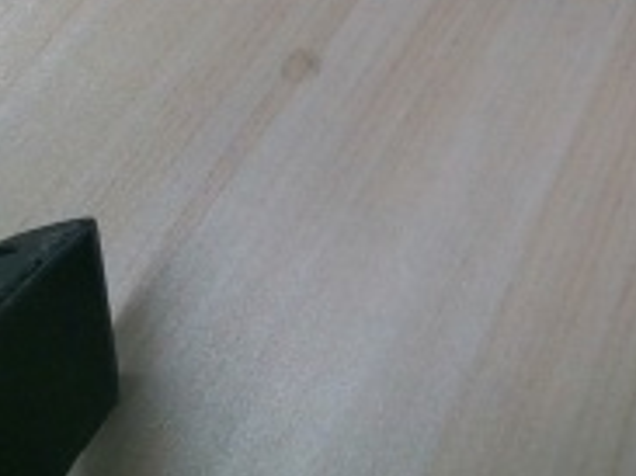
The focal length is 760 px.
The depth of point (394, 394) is 10 cm.
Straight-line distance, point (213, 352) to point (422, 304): 3 cm.
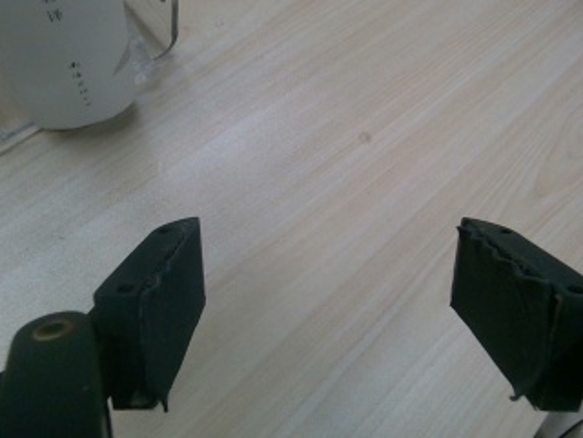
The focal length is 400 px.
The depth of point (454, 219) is 19 cm.
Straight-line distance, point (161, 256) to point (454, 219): 15 cm.
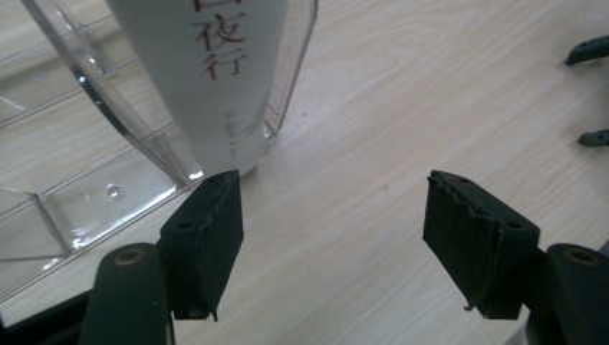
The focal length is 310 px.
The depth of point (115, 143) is 21 cm.
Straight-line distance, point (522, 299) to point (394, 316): 18 cm.
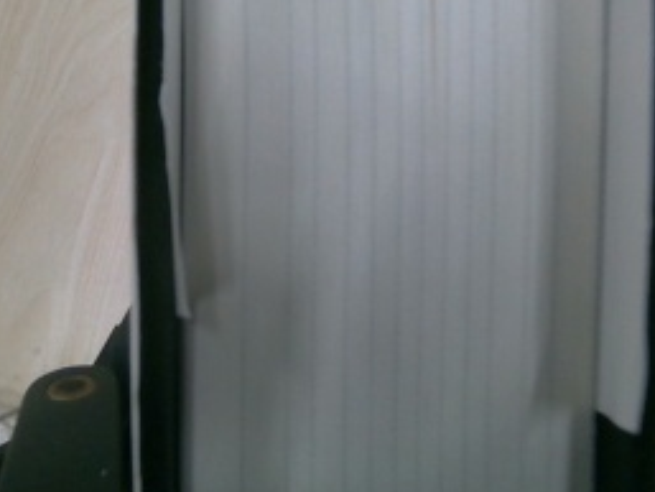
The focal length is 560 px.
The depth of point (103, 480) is 6 cm.
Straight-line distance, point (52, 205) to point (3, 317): 6 cm.
